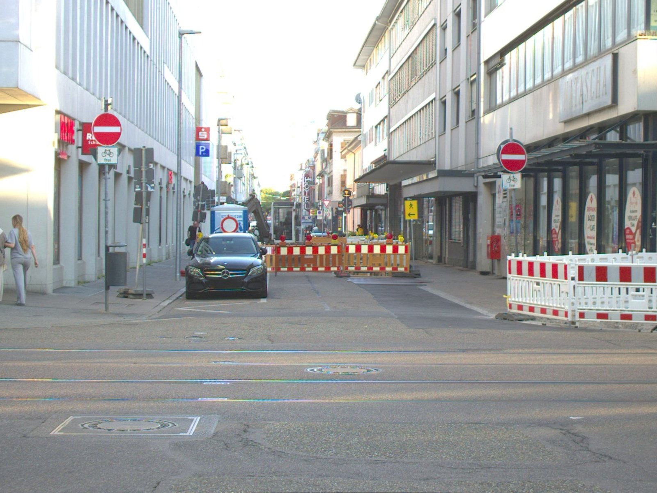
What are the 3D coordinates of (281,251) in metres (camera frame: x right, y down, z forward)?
(-1.50, 0.16, 45.45)

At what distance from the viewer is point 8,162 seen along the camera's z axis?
28727 millimetres

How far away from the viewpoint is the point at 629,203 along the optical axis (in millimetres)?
28696

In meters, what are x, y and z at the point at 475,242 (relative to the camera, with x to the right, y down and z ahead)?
(5.25, -0.14, 50.15)

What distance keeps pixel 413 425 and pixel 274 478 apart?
269 centimetres

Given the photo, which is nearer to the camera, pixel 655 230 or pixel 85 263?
pixel 655 230

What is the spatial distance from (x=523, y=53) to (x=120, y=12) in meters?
11.7

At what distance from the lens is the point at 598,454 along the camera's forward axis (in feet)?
31.8

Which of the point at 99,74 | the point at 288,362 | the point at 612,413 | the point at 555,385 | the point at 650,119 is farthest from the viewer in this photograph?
the point at 99,74

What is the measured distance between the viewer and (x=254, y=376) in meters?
14.9

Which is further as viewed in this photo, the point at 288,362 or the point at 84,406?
the point at 288,362

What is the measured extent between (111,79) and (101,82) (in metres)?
1.53

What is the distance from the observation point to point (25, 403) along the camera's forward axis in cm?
1249

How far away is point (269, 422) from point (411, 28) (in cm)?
6755

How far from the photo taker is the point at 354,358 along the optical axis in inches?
677

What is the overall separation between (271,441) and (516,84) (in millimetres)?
33222

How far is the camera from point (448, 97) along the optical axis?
58189mm

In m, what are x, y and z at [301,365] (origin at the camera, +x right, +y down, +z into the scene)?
(-0.31, 1.34, 15.96)

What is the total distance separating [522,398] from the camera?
1320 centimetres

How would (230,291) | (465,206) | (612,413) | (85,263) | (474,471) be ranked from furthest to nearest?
(465,206) > (85,263) > (230,291) > (612,413) > (474,471)

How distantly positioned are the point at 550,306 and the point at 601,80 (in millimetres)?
7622

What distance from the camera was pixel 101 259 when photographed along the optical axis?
36.6m

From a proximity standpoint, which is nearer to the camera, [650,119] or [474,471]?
[474,471]
